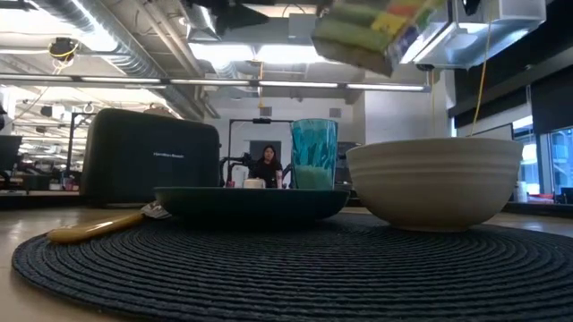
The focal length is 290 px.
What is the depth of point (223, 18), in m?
0.548
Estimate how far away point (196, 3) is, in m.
0.508
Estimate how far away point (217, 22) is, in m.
0.563
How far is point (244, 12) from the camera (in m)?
0.554
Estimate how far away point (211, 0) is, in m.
0.494
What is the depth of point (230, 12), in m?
0.553
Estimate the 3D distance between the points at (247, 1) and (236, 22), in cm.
6.3
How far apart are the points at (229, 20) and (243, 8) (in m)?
0.035
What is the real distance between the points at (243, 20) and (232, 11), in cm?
2.9
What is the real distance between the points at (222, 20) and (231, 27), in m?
0.020
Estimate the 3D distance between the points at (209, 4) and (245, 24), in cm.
7.8
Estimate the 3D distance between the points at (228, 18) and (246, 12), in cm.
3.6
